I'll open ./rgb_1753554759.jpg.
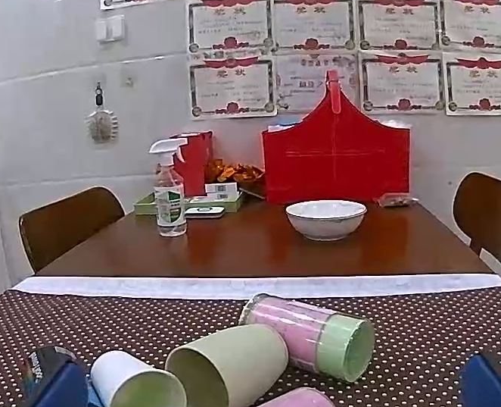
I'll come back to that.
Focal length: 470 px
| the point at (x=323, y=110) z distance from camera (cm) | 125.9 |
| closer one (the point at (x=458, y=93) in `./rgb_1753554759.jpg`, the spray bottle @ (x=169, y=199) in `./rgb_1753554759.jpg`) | spray bottle @ (x=169, y=199) in `./rgb_1753554759.jpg` |
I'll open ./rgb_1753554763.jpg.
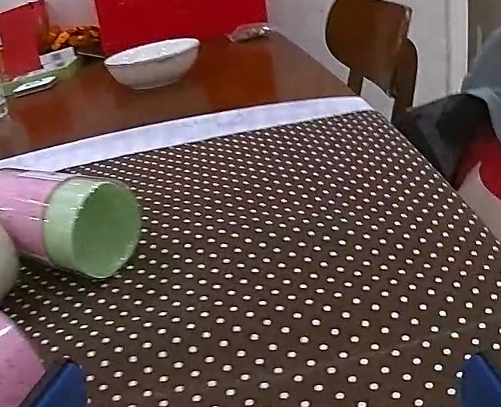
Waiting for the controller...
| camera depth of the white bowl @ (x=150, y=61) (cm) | 72.4 |
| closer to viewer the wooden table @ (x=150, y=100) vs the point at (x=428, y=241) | point at (x=428, y=241) |
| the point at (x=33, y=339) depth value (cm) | 26.7 |
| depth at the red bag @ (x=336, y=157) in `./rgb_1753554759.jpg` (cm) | 128.4 |
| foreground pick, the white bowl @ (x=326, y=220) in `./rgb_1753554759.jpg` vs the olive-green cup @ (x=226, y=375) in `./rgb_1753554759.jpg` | olive-green cup |
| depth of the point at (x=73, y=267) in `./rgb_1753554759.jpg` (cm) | 85.9 |
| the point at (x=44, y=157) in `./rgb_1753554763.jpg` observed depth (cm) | 54.7 |
